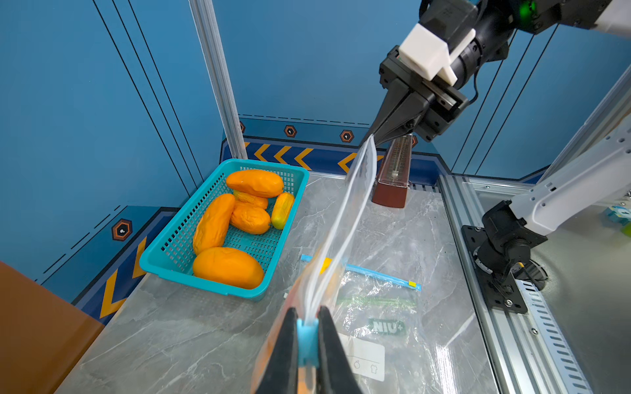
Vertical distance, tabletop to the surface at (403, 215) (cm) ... 0
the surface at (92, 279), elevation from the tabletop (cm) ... 8
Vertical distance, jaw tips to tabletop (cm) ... 37
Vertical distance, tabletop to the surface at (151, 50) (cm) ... 37
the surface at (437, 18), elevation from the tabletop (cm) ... 45
